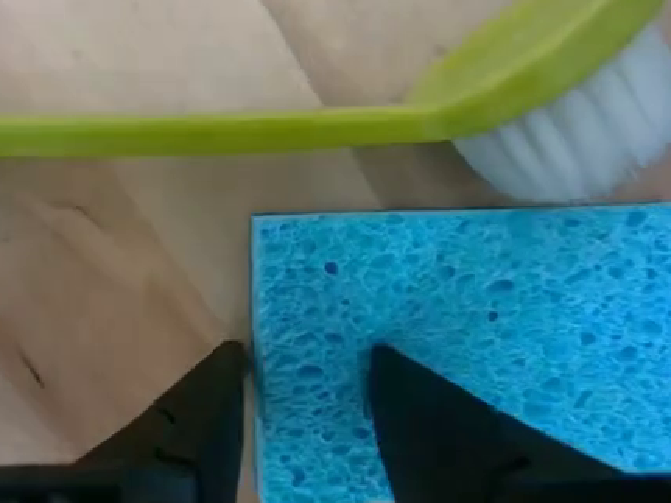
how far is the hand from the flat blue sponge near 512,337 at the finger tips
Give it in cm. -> Approx. 4.2 centimetres.
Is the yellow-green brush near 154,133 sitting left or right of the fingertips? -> Left.
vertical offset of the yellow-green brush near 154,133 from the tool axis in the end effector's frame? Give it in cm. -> Up by 4.9 centimetres.
